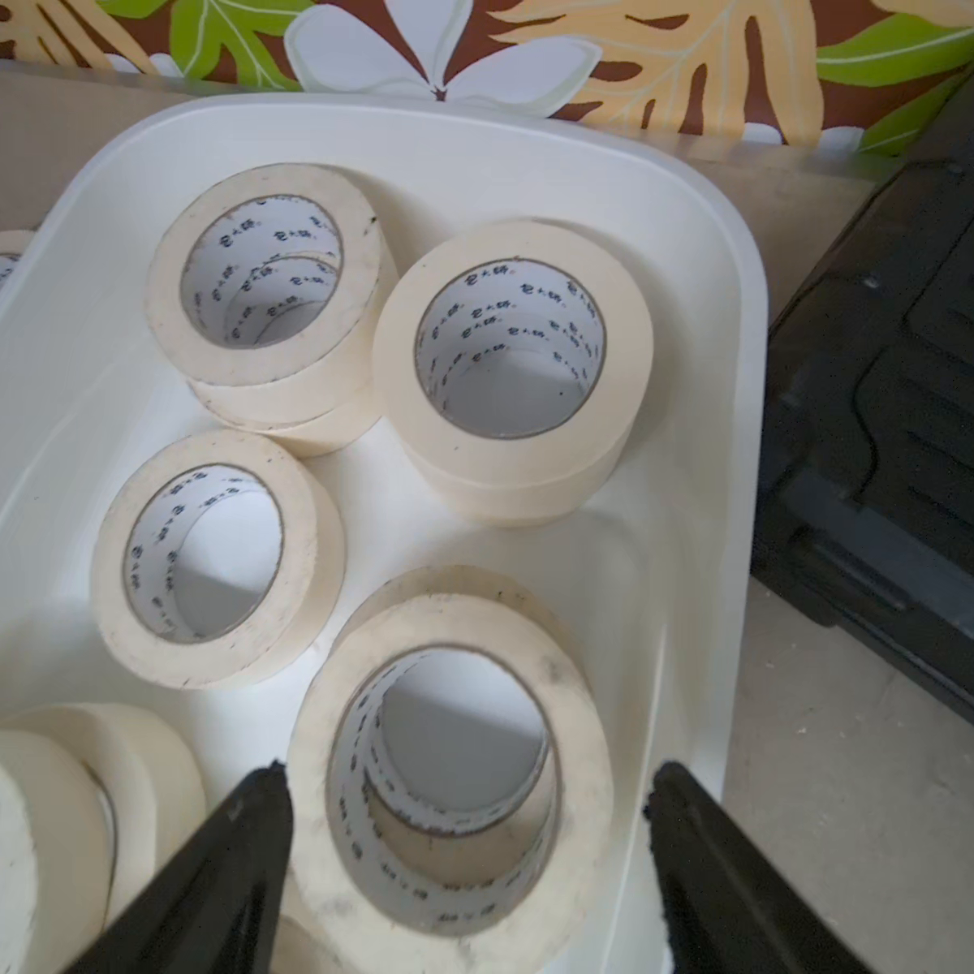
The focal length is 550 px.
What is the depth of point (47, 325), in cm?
26.4
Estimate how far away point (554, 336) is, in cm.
28.2
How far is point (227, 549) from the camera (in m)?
0.29
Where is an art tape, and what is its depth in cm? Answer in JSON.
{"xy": [273, 269], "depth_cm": 30.7}
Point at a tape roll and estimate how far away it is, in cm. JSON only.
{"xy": [198, 478], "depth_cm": 27.8}
